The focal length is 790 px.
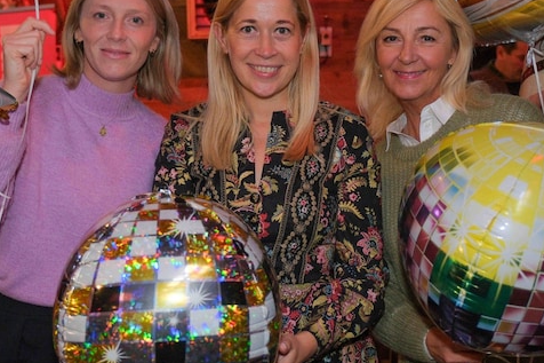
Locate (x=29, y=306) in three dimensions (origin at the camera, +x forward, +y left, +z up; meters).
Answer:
(1.51, 0.47, -0.24)

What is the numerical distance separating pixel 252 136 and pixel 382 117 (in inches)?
11.7

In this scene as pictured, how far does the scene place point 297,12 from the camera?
1.45m

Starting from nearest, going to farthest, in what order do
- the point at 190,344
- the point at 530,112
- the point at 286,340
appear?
the point at 190,344, the point at 286,340, the point at 530,112

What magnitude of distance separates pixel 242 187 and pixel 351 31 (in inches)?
140

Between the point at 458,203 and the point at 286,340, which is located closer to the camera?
the point at 458,203

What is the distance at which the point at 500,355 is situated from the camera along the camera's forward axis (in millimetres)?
1113

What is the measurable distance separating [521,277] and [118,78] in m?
0.96

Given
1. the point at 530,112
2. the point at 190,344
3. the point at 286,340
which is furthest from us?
the point at 530,112

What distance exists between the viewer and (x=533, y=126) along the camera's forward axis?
956 mm

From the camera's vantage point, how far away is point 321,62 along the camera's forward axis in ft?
16.1

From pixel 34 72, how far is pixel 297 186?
510mm

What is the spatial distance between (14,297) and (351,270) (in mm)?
662

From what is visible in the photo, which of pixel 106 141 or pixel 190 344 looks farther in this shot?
pixel 106 141

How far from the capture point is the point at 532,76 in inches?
59.7

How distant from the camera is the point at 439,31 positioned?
151 cm

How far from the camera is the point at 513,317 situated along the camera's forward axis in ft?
2.99

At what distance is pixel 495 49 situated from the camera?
323 cm

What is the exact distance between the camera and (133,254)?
0.86 meters

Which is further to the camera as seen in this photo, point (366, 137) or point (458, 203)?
point (366, 137)

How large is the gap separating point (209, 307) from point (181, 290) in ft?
0.12

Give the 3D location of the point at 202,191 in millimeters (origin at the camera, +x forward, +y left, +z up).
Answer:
(1451, 128, -19)

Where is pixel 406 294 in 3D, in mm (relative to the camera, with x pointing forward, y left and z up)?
(1456, -247, -208)
